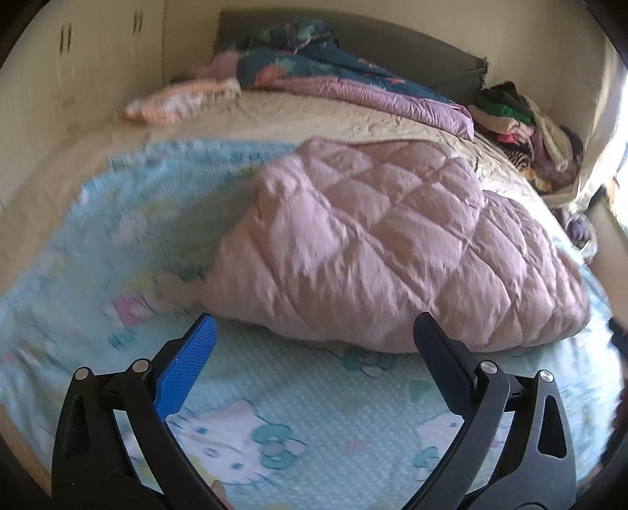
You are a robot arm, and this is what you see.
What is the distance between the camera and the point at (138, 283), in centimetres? Around 21.3 centimetres.
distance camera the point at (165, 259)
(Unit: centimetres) Roughly 24.2 centimetres from the viewpoint.
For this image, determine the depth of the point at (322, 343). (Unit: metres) Approximately 0.203 metres.
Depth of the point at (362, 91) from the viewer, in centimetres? The depth is 89.2 centimetres.
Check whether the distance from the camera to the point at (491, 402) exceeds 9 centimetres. No.
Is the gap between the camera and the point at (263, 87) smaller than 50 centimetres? No.
